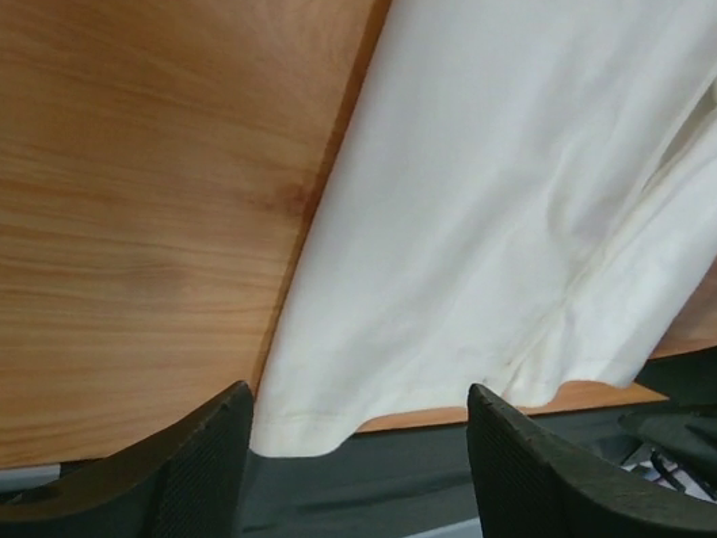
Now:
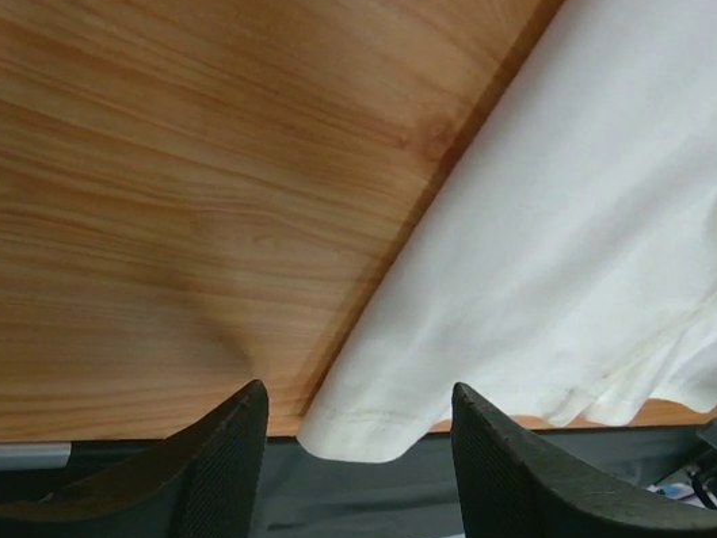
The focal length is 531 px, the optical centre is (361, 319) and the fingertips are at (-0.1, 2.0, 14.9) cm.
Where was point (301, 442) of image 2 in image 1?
[252, 446]
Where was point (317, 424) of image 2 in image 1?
[259, 428]
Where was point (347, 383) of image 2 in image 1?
[273, 391]
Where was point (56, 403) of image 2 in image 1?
[42, 431]
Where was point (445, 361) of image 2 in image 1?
[353, 364]
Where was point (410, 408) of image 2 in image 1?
[332, 407]
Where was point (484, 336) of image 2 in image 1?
[382, 340]
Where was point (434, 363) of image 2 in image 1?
[345, 367]
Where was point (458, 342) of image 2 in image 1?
[361, 347]
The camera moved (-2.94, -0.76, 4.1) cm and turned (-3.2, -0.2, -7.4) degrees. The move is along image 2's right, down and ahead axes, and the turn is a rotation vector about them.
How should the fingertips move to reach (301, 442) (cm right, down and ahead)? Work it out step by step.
Same point in image 1: (252, 446)
Lens distortion: small
Corrected for the turn = (252, 446) rotated by (3.2, 0.2, 7.4) degrees = (242, 400)
Disparity in x = 242 − 301 = -59 px
Pixels from centre = 242 − 361 = -119 px
Depth = (focal length × move right − pixels from centre × move ahead) / disparity = (531 × (-2.94) − (-119) × 4.1) / (-59) = (-1561.14 − (-487.9)) / (-59) = -1073.24 / (-59) = 18.2 cm
Right of the camera = (x − centre x) × depth / focal length = (301 − 361) × 18.2 / 531 = -2.1 cm
Down from the camera = (y − centre y) × depth / focal length = (442 − 319) × 18.2 / 531 = 4.2 cm
From the fingertips = (right, down, depth) − fingertips = (-2.1, 4.2, 18.2) − (-0.1, 2.0, 14.9) = (-2.0, 2.2, 3.3) cm
Between the fingers? no
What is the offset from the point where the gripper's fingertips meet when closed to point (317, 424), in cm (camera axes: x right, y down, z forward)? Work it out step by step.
Same point in image 1: (259, 428)
Lens distortion: small
Corrected for the turn = (259, 428) rotated by (3.2, 0.2, 7.4) degrees = (251, 384)
Disparity in x = 251 − 317 = -66 px
Pixels from centre = 251 − 361 = -110 px
Depth = (focal length × move right − pixels from centre × move ahead) / disparity = (531 × (-2.94) − (-110) × 4.1) / (-66) = (-1561.14 − (-451)) / (-66) = -1110.14 / (-66) = 16.8 cm
Right of the camera = (x − centre x) × depth / focal length = (317 − 361) × 16.8 / 531 = -1.4 cm
Down from the camera = (y − centre y) × depth / focal length = (424 − 319) × 16.8 / 531 = 3.3 cm
From the fingertips = (right, down, depth) − fingertips = (-1.4, 3.3, 16.8) − (-0.1, 2.0, 14.9) = (-1.3, 1.3, 1.9) cm
Between the fingers? no
